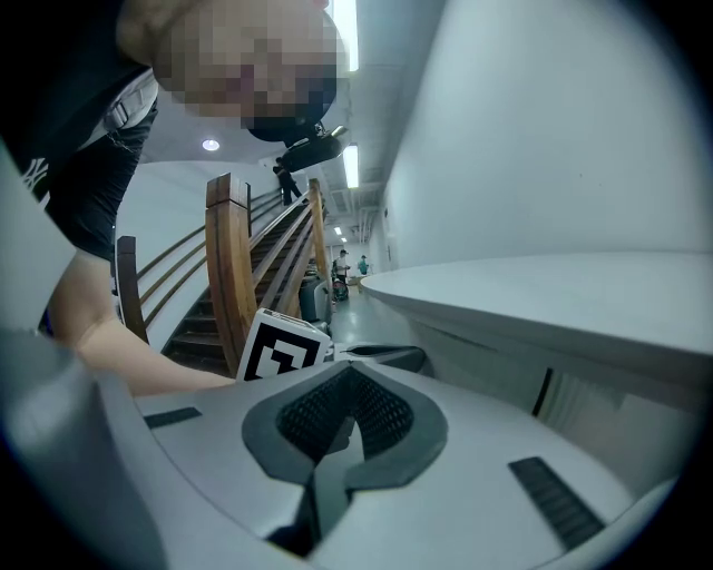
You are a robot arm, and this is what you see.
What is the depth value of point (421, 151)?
Point (421, 151) sits about 126 centimeters away.
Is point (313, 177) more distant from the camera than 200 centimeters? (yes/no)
Yes.
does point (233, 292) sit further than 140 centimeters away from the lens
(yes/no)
No.
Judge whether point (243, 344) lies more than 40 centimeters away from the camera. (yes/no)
Yes.
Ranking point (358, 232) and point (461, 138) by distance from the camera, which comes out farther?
My answer is point (358, 232).
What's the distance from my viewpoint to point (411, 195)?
About 178 centimeters.
